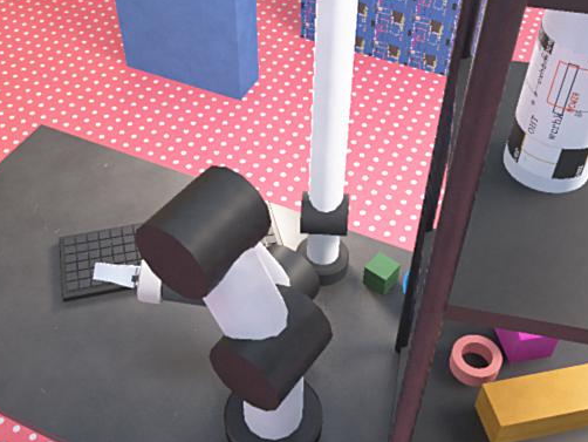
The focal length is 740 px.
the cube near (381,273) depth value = 114.7 cm
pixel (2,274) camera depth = 118.9 cm
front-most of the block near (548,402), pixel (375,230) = The block near (548,402)
